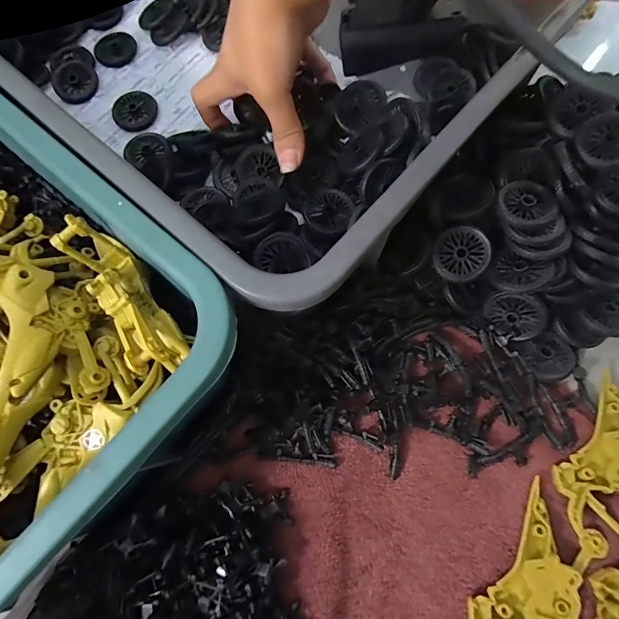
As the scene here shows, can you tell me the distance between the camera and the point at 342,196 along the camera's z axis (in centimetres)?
27.4

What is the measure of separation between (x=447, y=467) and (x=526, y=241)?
0.153 m

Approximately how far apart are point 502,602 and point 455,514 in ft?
0.155

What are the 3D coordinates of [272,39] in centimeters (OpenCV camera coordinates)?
(-2.1, -15.0, 21.1)

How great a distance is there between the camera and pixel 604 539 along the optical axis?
0.724 ft

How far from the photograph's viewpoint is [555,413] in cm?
24.8

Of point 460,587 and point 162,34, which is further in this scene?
point 162,34

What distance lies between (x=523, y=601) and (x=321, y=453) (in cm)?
13.8

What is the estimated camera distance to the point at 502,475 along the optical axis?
24.3cm

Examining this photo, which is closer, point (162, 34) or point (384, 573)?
point (384, 573)

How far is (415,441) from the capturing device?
0.248 metres

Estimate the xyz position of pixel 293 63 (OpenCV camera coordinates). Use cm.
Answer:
(-1.0, -14.7, 22.8)

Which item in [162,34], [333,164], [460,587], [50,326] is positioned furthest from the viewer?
[162,34]

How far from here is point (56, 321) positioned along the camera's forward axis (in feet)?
0.657

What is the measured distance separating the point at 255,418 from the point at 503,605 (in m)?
0.175

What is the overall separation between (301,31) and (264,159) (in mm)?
88

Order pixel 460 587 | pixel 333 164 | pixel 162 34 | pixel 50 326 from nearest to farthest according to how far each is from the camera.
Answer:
pixel 50 326 → pixel 460 587 → pixel 333 164 → pixel 162 34

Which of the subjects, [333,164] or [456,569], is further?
[333,164]

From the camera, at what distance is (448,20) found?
211mm

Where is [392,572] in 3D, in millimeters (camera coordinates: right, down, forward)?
(49, 156, 225)

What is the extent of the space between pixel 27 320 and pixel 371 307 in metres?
0.193

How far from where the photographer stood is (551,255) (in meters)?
0.242

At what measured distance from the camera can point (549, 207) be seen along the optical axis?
245 mm
